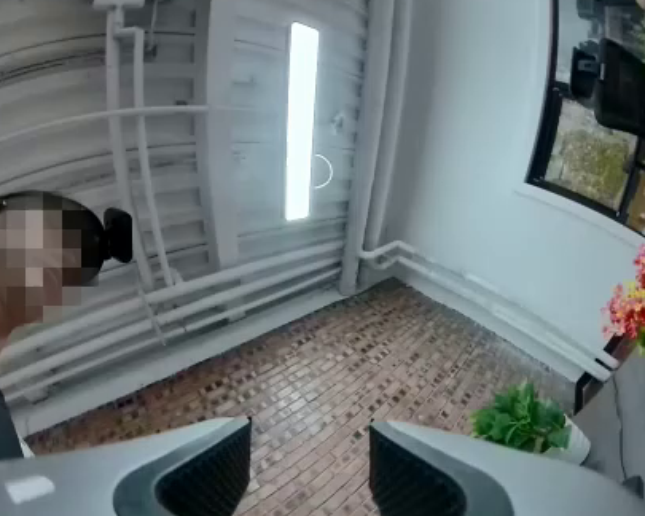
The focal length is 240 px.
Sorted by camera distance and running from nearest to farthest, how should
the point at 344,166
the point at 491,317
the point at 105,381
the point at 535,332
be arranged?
the point at 105,381 < the point at 535,332 < the point at 491,317 < the point at 344,166

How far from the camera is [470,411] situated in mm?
1289

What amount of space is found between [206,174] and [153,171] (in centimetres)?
38.1

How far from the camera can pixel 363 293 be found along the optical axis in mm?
2550

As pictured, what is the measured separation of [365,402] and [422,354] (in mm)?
705

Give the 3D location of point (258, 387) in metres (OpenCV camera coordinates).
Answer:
(-0.416, 0.830, 1.379)

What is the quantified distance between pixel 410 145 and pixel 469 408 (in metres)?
2.434

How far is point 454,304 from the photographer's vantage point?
2.398 metres

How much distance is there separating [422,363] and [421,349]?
161 millimetres

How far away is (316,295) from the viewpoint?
243.0 centimetres

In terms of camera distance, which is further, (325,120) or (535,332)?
(325,120)

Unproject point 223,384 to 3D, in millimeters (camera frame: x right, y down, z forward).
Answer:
(-655, 815, 1367)

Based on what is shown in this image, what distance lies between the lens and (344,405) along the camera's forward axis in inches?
51.96

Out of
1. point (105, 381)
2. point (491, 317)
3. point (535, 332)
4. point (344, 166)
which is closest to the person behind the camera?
point (105, 381)

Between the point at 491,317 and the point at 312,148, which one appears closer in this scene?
the point at 312,148

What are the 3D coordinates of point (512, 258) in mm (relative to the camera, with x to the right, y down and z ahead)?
(1653, -52, 1826)

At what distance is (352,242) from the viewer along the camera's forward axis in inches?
91.15

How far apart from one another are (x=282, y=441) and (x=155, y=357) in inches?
45.76

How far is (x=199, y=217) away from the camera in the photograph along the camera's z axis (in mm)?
1773

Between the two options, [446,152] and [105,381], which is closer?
[105,381]

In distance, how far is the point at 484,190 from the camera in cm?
193.8

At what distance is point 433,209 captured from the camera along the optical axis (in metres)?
2.326

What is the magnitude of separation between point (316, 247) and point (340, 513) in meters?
1.916
